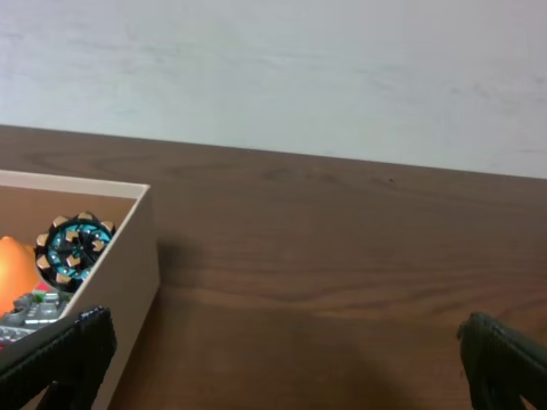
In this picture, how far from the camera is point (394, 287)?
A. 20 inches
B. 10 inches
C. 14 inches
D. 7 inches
C
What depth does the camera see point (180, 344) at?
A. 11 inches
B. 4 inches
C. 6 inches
A
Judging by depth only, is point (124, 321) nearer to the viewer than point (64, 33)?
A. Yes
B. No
A
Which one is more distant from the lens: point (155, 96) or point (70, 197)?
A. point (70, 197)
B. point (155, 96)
B
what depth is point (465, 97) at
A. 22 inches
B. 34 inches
A
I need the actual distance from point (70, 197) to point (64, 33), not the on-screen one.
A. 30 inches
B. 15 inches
B
